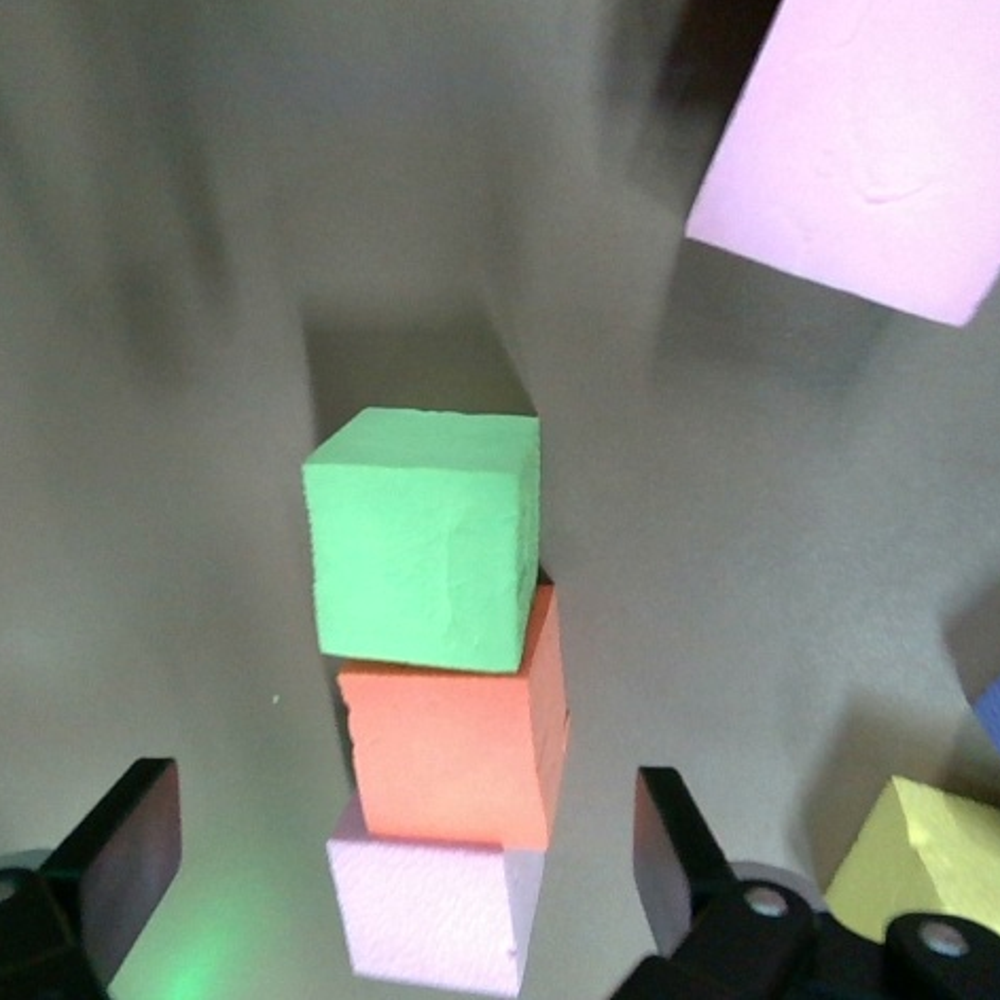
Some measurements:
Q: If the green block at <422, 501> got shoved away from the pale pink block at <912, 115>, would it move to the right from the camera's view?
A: No
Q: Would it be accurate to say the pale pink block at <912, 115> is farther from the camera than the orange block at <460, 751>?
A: No
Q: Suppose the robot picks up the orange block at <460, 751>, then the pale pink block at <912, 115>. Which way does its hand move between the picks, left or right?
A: Right
